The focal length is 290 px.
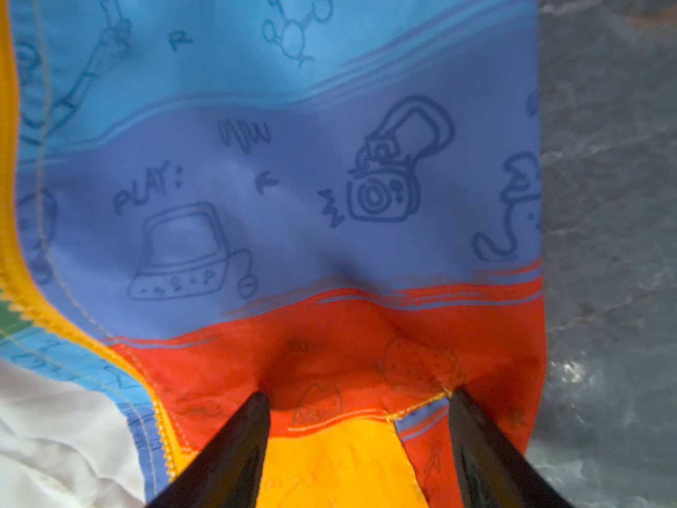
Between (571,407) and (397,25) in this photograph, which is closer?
(397,25)

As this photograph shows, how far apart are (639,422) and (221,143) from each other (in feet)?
0.441

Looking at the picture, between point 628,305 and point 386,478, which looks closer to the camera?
point 628,305

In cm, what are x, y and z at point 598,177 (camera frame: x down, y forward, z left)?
(-1.8, 6.6, -6.5)

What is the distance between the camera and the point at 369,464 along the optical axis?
0.104 metres

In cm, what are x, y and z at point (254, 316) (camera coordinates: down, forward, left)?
(1.7, 8.8, 2.5)

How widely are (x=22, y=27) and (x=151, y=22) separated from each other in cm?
3.5

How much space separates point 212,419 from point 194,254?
2.36 inches

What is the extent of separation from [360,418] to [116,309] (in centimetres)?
8.2

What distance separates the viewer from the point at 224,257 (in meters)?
0.082

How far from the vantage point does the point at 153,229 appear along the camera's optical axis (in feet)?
0.264

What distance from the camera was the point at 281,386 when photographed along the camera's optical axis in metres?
0.096

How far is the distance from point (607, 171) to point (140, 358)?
0.469ft

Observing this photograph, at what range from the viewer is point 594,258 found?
2.76 inches

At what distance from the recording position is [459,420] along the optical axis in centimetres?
7.9

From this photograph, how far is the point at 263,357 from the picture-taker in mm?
93

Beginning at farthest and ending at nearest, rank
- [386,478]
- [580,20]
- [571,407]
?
[386,478] > [571,407] > [580,20]

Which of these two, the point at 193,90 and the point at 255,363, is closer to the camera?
the point at 193,90

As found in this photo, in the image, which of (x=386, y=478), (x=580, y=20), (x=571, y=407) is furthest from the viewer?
(x=386, y=478)

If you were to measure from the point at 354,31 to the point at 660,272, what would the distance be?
9.2 cm

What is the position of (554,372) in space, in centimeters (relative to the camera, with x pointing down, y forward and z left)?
(3.3, 8.1, -6.4)

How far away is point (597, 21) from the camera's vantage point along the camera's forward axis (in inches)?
2.32

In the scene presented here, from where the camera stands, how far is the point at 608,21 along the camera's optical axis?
0.058 m
